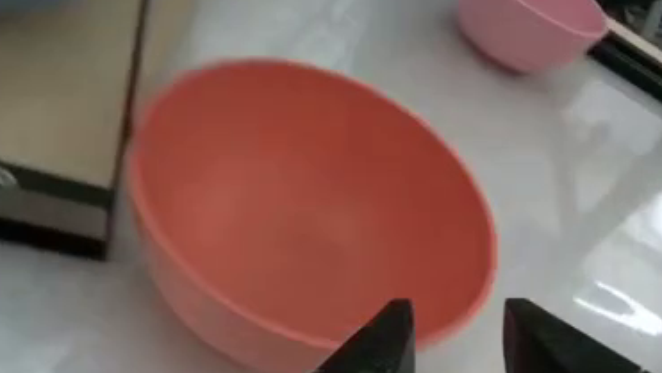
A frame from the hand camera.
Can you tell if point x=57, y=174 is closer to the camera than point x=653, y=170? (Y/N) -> Y
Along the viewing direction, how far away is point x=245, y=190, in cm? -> 29.2
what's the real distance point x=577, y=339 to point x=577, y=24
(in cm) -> 56.3
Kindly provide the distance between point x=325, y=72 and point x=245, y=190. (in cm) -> 6.9
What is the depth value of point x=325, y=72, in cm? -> 28.3
